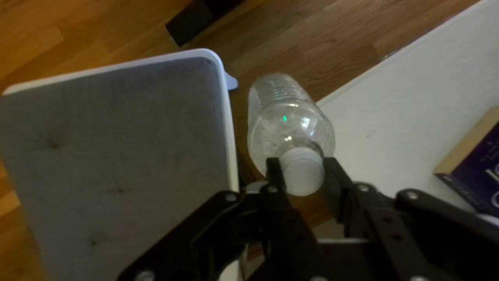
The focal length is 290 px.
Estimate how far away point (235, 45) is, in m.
0.977
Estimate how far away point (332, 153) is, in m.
0.198
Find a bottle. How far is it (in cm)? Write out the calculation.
Location: (290, 127)
Edge pixels: (252, 161), (319, 108)
Size in the image = √((319 - 252)² + (161 - 108)²) = 85 px
Actual size ≈ 6.1 cm
Depth = focal length × actual size / size in the image = 290 × 6.1 / 85 = 20.8 cm
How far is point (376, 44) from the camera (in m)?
0.951
